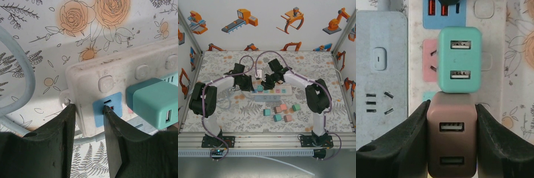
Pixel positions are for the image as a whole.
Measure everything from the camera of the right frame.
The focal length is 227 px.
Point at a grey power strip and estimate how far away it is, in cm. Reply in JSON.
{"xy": [380, 79], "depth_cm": 18.2}
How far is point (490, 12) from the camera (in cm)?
17.9
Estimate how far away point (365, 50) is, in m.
0.18
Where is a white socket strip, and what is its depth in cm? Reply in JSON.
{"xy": [496, 22], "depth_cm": 18.0}
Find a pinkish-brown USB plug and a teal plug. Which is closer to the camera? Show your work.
Pinkish-brown USB plug: at (451, 137), depth ≈ 11.2 cm
Teal plug: at (459, 60), depth ≈ 13.5 cm
Compare the depths: 11.2 < 13.5
Closer to the camera: pinkish-brown USB plug
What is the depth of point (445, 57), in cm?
13.4
